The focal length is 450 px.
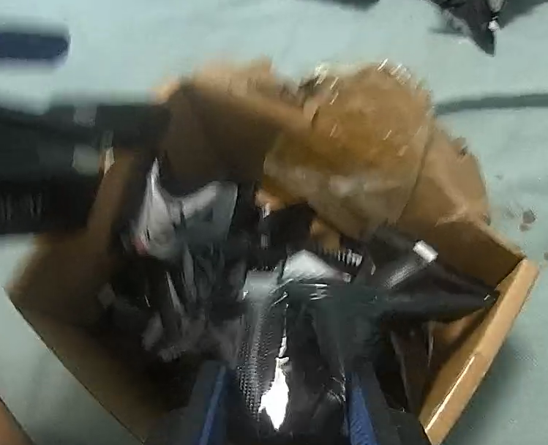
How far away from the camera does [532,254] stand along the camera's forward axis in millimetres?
204

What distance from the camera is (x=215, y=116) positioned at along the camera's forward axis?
193mm

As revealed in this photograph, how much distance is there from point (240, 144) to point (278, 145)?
0.081ft

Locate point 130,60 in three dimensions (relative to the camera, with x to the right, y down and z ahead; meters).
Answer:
(-0.116, -0.133, 0.338)

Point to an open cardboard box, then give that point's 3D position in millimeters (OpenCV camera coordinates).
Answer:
(488,331), at (67, 33, 127)

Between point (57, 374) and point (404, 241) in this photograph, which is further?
point (57, 374)

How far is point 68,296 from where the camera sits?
0.191 m

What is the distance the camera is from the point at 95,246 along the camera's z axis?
0.194 meters

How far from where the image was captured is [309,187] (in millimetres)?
174

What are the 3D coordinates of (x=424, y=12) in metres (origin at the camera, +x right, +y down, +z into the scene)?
(0.111, -0.159, 0.299)

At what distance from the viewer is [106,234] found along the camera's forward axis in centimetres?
19.7

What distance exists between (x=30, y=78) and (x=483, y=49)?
0.383 metres

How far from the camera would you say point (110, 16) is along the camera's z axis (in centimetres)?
38.3

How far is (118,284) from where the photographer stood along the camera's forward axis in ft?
0.669

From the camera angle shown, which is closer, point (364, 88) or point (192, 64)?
point (364, 88)

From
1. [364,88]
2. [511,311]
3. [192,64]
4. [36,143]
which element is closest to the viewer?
[36,143]

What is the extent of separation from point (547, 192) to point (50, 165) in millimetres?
236

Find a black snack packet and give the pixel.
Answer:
(294, 371)

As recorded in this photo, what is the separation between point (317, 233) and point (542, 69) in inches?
8.34
